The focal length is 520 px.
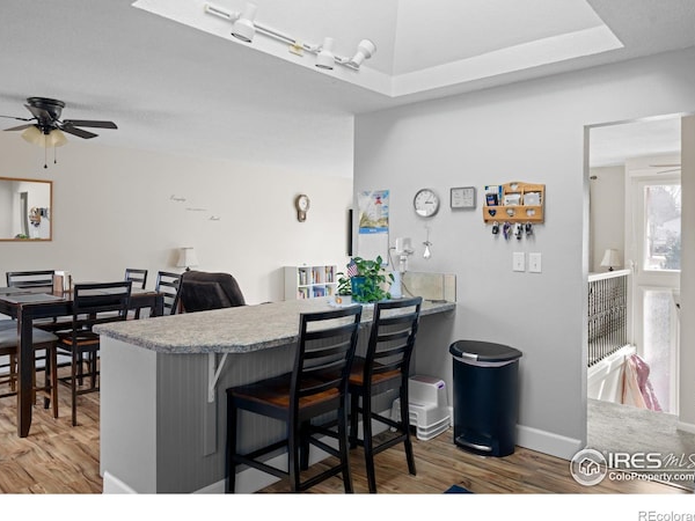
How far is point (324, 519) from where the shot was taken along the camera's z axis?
84cm

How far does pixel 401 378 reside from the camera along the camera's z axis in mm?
2718

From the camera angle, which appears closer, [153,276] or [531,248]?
[531,248]

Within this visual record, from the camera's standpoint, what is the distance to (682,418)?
11.1ft

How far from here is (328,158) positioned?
6.15m

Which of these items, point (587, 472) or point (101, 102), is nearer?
point (587, 472)

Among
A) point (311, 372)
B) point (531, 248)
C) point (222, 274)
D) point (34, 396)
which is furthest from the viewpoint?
point (222, 274)

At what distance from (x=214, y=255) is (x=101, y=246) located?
1.43 meters

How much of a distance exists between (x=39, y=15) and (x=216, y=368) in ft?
5.66

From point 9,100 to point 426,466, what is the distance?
3.74m

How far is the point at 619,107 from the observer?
109 inches

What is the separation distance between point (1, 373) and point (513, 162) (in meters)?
4.76

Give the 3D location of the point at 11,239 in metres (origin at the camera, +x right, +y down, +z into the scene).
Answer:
(-3.12, -0.20, 4.78)

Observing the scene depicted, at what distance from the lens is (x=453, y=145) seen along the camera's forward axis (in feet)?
11.2

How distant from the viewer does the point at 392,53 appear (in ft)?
10.7

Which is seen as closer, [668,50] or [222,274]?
[668,50]

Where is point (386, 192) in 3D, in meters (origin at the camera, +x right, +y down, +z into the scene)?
(0.28, -0.49, 3.78)

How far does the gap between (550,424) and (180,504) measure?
2665 millimetres

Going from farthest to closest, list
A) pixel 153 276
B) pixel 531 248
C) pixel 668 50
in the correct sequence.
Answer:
pixel 153 276 → pixel 531 248 → pixel 668 50

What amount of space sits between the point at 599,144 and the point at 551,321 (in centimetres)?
320

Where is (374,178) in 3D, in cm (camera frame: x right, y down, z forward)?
(20, -60, 384)

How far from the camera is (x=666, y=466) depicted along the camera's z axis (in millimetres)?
2869

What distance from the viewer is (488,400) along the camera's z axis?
9.63 ft
